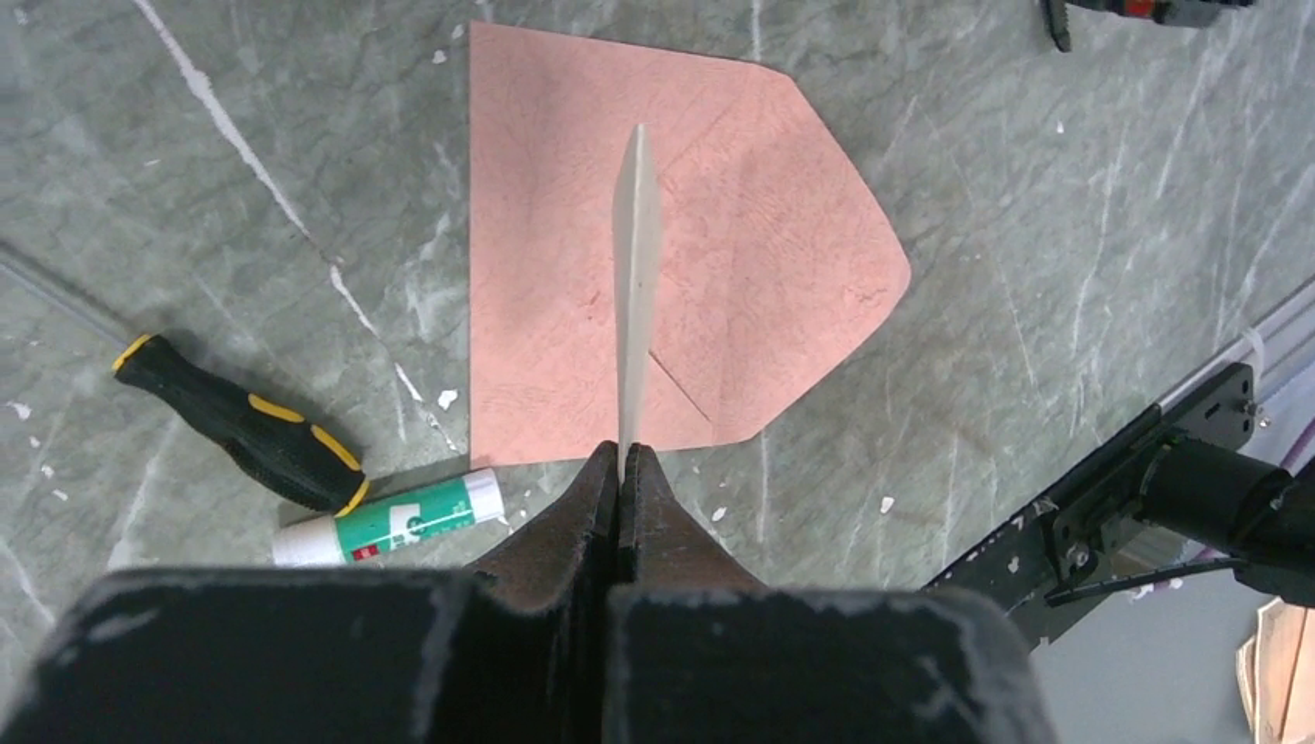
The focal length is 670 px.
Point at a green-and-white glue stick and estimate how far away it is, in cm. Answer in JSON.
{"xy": [399, 520], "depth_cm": 24.6}
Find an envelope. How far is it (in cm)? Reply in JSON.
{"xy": [782, 282], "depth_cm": 30.4}
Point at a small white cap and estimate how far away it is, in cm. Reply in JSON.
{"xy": [307, 546], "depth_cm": 23.7}
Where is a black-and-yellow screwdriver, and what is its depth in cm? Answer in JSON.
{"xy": [281, 448], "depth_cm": 22.0}
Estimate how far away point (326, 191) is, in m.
0.225
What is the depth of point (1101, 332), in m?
0.406
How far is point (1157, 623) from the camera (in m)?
0.529
